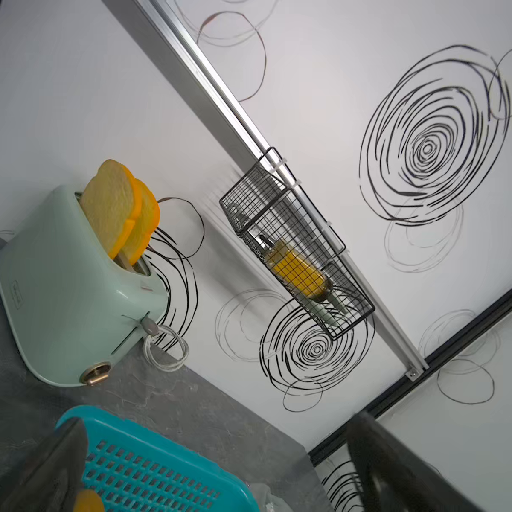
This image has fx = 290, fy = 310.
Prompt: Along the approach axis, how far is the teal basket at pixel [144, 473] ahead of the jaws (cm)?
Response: 10.8

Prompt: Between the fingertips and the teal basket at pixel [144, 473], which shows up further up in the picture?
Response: the fingertips

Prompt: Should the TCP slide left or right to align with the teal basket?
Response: left

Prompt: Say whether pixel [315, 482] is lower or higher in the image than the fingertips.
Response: lower

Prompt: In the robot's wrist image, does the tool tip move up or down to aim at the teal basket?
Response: down

